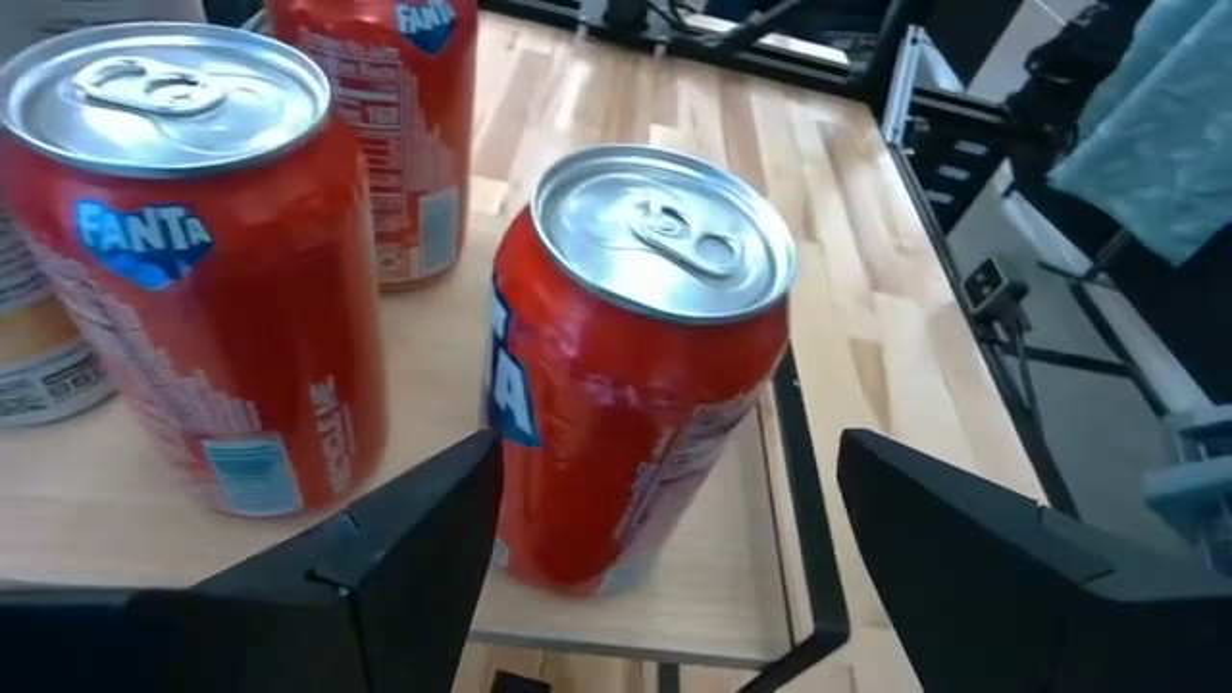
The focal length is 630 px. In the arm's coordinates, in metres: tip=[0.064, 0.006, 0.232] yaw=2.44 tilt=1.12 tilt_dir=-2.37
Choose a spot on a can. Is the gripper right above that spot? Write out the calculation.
Can: at (636, 366)
Where the gripper would land: (586, 653)
Error right in the picture ~ -0.008 m, ignoring height (the point only appears right of the landing spot because of the viewpoint)
Error up in the picture ~ 0.016 m
Picture right, in the arm's axes = (cos(yaw), sin(yaw)) = (cos(2.44), sin(2.44)) = (-0.764, 0.645)
Picture up, in the arm's axes = (-sin(yaw), cos(yaw)) = (-0.645, -0.764)
Move = error right * picture right + error up * picture up = -0.008 * (-0.764, 0.645) + 0.016 * (-0.645, -0.764) = (-0.004, -0.017) m
Target = tip + move = (0.064, 0.006) + (-0.004, -0.017) = (0.060, -0.011) m
Distance to move = sqrt((-0.004)**2 + (-0.017)**2) = 0.017 m
Lined up (within 0.02 m)? 0.017 < 0.02, so yes
